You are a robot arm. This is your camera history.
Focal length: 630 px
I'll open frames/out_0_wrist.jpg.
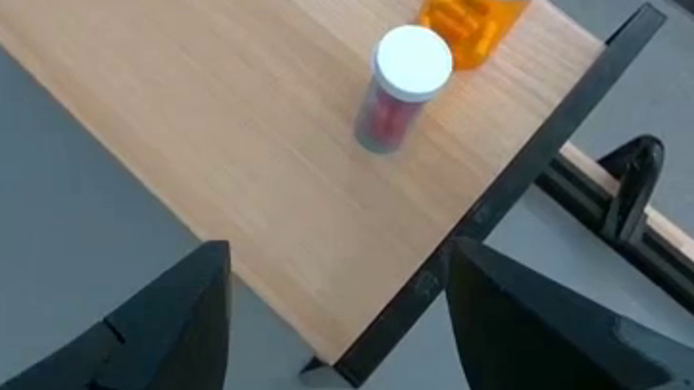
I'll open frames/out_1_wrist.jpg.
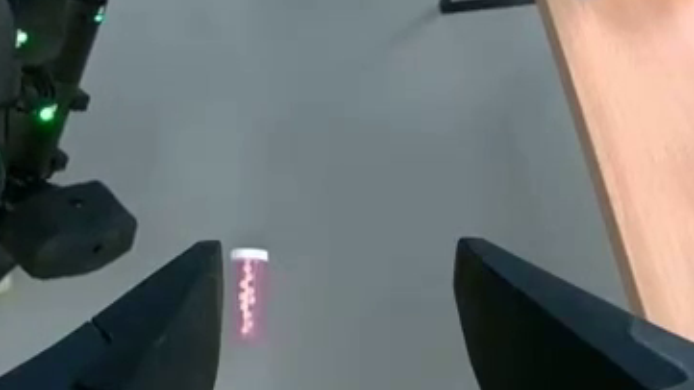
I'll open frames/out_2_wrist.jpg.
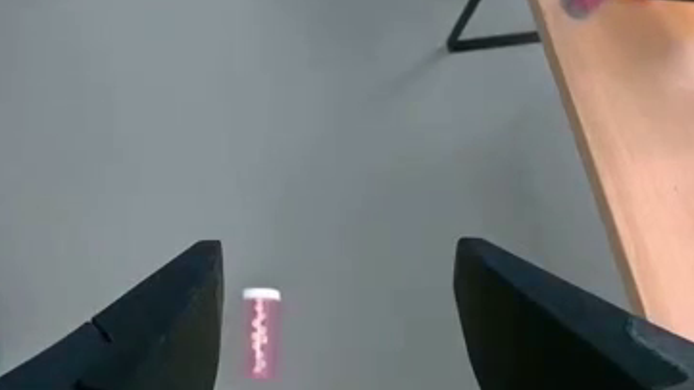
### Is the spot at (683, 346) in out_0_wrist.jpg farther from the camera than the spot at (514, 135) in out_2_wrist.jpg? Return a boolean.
False

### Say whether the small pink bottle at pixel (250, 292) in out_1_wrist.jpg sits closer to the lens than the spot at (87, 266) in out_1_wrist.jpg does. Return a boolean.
False

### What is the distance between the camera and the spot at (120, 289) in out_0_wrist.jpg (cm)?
37.7

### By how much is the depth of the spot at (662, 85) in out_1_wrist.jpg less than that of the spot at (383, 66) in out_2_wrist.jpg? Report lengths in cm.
16.1

